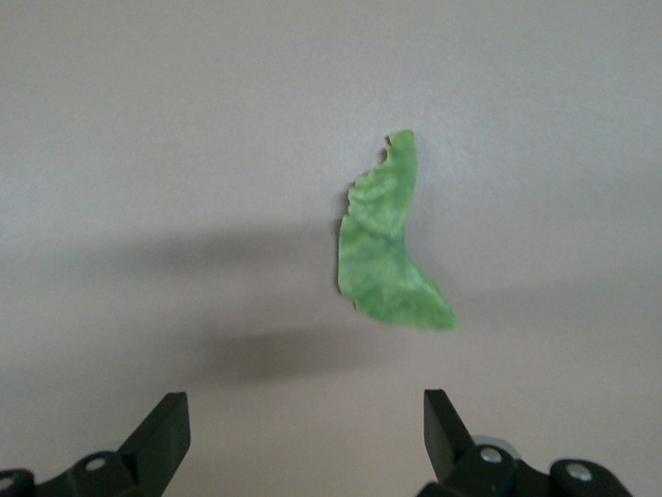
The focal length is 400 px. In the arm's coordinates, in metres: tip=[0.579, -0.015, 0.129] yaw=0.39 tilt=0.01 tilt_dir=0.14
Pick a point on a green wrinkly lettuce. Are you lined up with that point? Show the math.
Green wrinkly lettuce: at (387, 287)
Where the gripper would land: (314, 308)
Offset right in the picture ≈ 0.052 m
Offset up in the picture ≈ 0.019 m
Picture right, in the arm's axes = (cos(yaw), sin(yaw)) = (cos(0.39), sin(0.39)) = (0.925, 0.380)
Picture up, in the arm's axes = (-sin(yaw), cos(yaw)) = (-0.380, 0.925)
Move = offset right × picture right + offset up × picture up = 0.052 × (0.925, 0.380) + 0.019 × (-0.380, 0.925) = (0.041, 0.037) m
New position = tip + move = (0.579, -0.015) + (0.041, 0.037) = (0.620, 0.022) m
Length of the move = √(0.041² + 0.037²) = 0.055 m
Lined up (within 0.02 m)? 0.055 ≥ 0.02, so no
